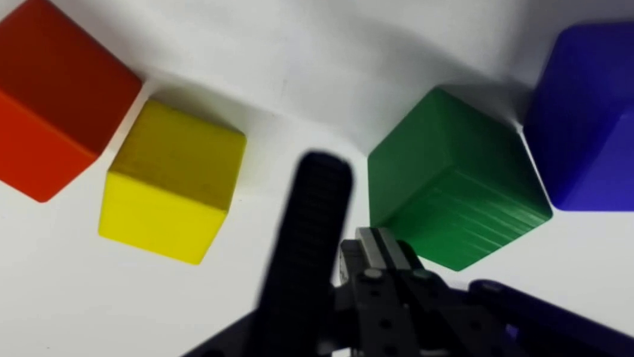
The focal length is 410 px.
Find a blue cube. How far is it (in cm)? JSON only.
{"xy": [622, 121], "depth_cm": 11.7}
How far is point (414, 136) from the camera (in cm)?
17.0
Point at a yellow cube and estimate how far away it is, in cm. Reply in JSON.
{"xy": [173, 174], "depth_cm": 17.2}
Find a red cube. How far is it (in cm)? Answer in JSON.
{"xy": [30, 102], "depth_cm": 14.2}
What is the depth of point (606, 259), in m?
0.26
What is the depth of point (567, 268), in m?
0.27
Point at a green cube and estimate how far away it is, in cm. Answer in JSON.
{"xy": [456, 179], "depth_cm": 14.3}
